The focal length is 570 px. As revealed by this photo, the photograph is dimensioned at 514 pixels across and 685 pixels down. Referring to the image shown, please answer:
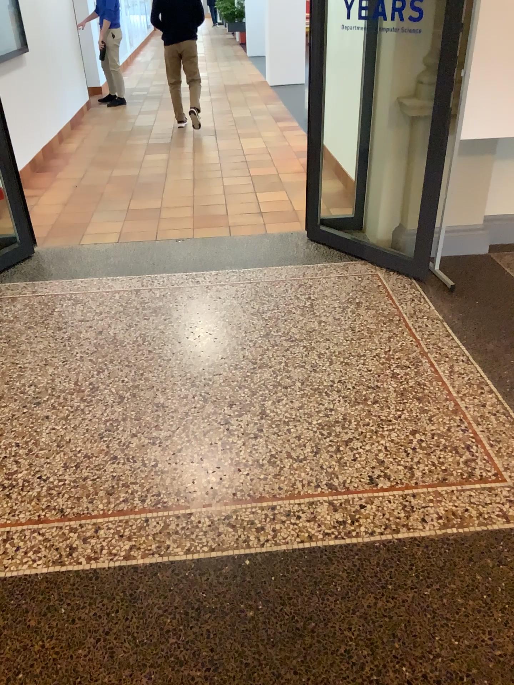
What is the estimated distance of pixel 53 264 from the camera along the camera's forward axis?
11.6 ft

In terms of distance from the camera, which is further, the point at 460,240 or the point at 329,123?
the point at 329,123

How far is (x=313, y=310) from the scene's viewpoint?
296cm

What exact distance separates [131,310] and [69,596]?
168 cm

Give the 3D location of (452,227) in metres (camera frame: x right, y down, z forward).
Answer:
(1.19, -0.65, 3.44)

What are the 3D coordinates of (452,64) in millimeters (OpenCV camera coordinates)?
(901, -1242, 2611)

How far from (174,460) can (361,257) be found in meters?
1.93

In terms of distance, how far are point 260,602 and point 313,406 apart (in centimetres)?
88

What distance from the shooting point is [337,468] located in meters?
1.98

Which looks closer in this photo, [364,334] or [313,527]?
[313,527]

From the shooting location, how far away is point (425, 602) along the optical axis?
153 cm

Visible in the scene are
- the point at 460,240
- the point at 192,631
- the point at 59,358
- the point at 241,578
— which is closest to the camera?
the point at 192,631

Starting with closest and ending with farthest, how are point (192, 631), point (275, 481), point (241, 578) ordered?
point (192, 631) → point (241, 578) → point (275, 481)

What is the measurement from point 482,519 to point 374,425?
1.71ft

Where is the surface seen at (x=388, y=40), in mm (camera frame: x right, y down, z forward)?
(692, -1543, 2979)

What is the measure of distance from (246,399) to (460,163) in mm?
1972

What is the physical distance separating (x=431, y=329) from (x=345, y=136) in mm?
2240

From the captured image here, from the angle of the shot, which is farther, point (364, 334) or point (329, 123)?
point (329, 123)

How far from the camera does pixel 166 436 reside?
2.15 meters

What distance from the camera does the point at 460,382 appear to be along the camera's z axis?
2377 mm

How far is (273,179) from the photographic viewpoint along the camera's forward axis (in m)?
4.90

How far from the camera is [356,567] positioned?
1632 mm

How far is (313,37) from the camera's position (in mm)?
3137
